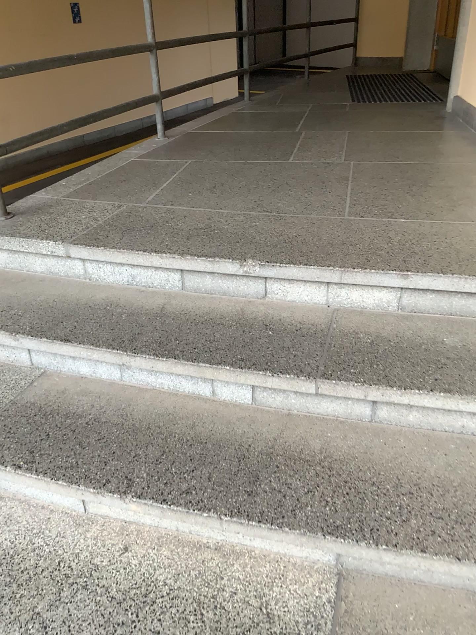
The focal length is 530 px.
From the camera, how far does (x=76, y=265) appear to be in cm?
175

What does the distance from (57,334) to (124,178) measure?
40.8 inches

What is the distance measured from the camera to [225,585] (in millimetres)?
1119

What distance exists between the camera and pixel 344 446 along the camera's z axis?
126cm

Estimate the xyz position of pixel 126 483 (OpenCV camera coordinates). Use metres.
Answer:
(-0.25, 0.39, 1.19)

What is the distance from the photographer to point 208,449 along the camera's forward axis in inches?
50.0

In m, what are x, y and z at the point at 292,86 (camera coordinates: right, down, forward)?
(0.52, -2.08, 4.89)

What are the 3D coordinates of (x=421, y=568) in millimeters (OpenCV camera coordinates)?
(357, 498, 1020)

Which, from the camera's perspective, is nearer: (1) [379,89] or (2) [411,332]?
(2) [411,332]

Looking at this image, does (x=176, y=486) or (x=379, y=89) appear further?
(x=379, y=89)

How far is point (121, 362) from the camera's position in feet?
4.77

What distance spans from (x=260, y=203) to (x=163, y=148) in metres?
1.07

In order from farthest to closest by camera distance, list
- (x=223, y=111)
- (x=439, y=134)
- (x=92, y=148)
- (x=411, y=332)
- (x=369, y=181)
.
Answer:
(x=223, y=111) → (x=439, y=134) → (x=92, y=148) → (x=369, y=181) → (x=411, y=332)

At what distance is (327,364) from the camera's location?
131 centimetres

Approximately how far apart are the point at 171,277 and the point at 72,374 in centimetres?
42

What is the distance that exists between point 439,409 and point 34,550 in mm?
985

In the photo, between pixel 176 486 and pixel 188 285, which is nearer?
pixel 176 486

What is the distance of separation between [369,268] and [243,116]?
2474 millimetres

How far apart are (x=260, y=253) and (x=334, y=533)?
32.0 inches

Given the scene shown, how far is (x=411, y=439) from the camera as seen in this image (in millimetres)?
1278

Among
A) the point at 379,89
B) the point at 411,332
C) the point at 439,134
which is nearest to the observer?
the point at 411,332

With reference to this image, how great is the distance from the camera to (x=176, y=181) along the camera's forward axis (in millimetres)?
2256

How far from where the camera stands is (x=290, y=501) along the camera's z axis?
3.71 feet
